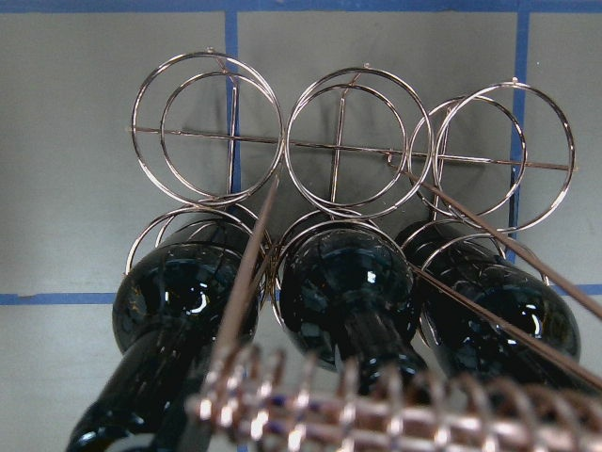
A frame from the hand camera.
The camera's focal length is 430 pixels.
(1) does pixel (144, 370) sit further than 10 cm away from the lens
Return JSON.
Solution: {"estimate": true}
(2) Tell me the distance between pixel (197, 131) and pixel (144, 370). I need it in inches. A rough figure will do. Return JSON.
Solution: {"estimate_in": 10}
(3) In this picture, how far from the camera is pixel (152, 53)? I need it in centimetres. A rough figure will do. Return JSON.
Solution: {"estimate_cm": 35}
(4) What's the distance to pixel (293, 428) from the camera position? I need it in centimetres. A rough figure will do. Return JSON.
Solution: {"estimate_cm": 11}
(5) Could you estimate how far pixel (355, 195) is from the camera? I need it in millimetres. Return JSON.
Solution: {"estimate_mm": 369}
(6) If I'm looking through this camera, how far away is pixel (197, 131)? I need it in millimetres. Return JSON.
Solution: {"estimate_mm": 358}
